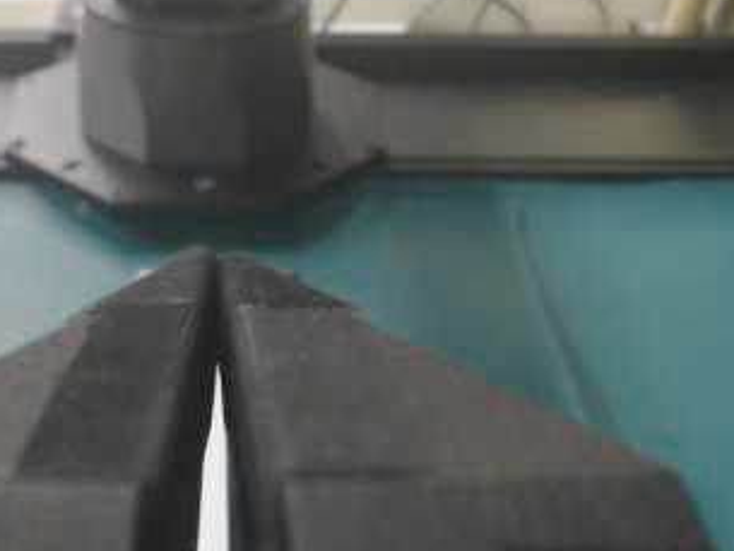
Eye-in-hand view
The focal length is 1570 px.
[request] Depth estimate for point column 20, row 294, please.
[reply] About 68.8 cm
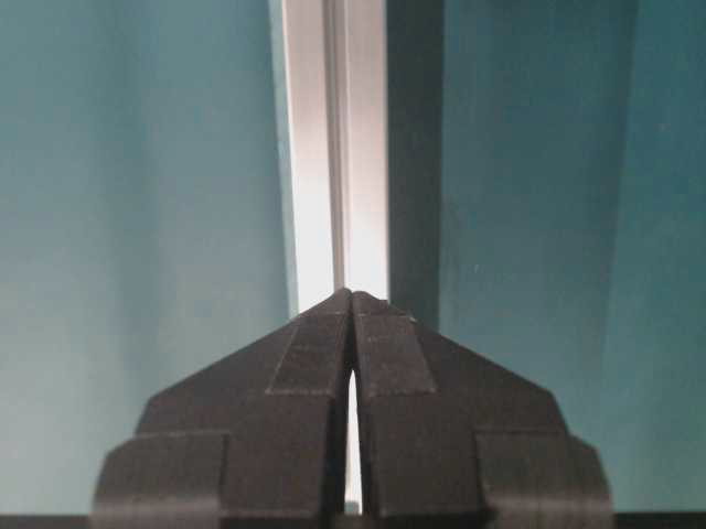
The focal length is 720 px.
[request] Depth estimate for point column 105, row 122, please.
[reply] About 26.5 cm
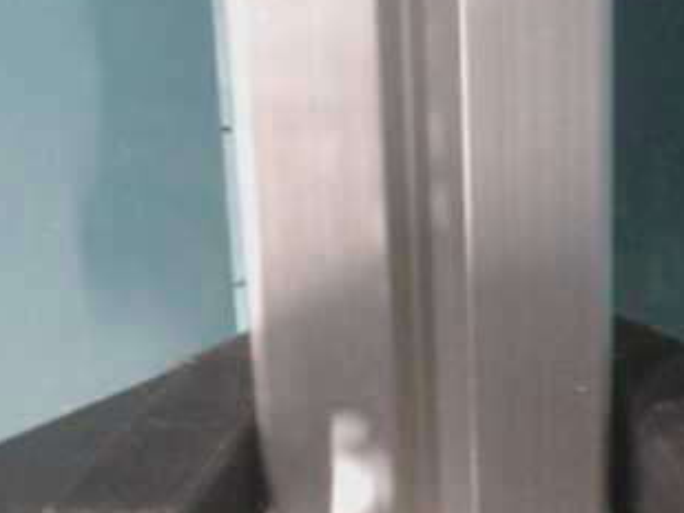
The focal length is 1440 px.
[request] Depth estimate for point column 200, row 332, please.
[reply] About 17.5 cm
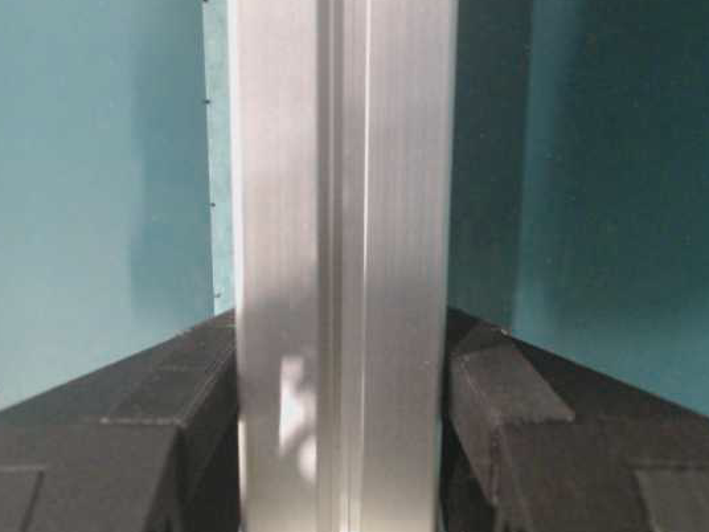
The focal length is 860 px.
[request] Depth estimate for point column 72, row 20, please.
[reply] About 15.8 cm
